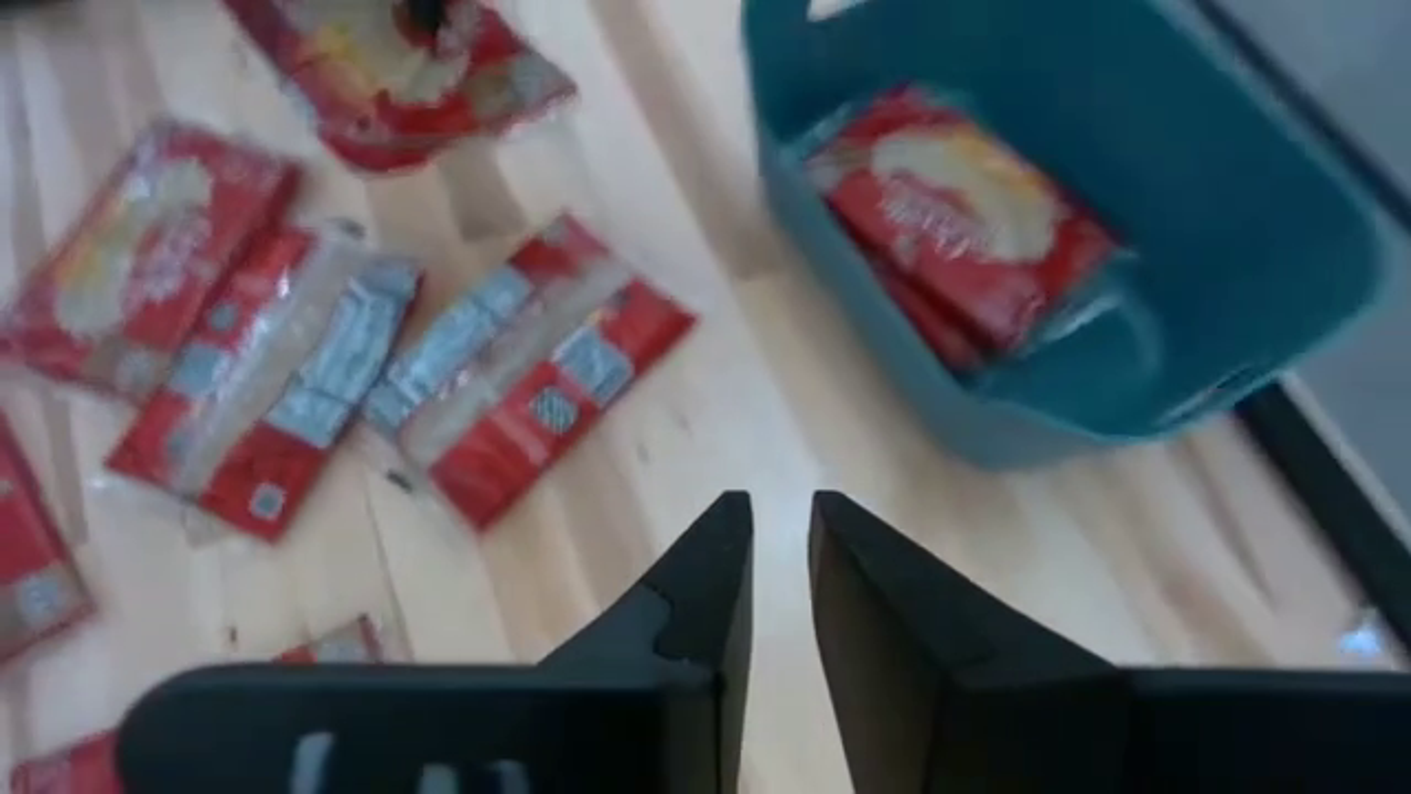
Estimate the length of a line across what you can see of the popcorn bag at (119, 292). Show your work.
Actual span ≈ 15.9 cm
Endpoints: (57, 379), (228, 142)
Span in pixels = sqrt((228 - 57)^2 + (379 - 142)^2) = 292 px
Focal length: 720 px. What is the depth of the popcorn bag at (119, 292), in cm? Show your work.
Depth = focal length * actual span / span in pixels = 720 * 15.9 / 292 = 39.2 cm
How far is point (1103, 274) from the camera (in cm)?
38.7
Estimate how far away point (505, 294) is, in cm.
40.0
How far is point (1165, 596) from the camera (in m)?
0.361
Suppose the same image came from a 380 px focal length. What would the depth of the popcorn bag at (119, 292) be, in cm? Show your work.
Depth = focal length * actual span / span in pixels = 380 * 15.9 / 292 = 20.7 cm
